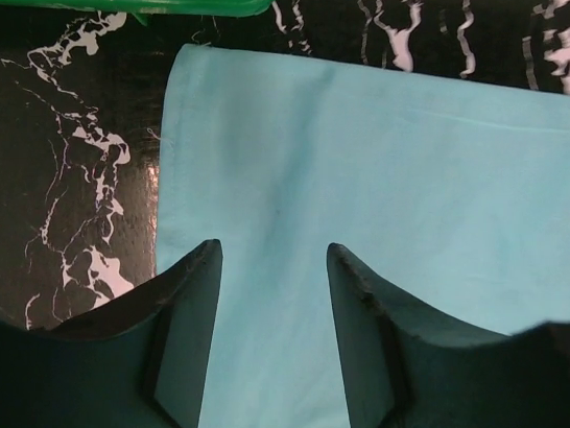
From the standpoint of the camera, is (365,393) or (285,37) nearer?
(365,393)

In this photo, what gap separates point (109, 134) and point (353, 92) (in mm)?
132

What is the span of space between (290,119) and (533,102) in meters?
0.14

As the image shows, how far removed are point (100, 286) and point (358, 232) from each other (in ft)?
0.50

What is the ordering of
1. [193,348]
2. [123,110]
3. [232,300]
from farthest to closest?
[232,300], [123,110], [193,348]

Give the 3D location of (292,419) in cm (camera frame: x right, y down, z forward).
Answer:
(0.5, 13.1, 26.1)

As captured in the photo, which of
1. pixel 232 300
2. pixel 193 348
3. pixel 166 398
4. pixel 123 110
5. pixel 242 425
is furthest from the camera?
pixel 242 425

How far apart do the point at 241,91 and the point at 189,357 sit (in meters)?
0.15

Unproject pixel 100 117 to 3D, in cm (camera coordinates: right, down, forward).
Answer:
(-9.7, -5.1, 20.9)

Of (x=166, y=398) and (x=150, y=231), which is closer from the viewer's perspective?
(x=166, y=398)

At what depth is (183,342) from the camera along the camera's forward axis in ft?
0.32

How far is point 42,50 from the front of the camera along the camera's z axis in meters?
0.20

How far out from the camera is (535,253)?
253mm

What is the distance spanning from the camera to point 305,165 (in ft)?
0.74

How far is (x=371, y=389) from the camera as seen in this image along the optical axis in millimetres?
87

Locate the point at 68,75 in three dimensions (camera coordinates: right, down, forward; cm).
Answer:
(-11.1, -7.1, 20.3)

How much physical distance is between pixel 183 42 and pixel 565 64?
21.3 cm

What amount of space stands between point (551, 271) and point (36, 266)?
0.31 meters

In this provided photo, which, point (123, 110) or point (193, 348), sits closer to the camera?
point (193, 348)

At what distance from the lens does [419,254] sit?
9.65 inches

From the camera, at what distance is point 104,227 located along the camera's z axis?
0.22 metres

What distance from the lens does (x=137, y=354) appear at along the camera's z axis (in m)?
0.07

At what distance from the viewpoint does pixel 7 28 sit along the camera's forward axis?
0.20 meters
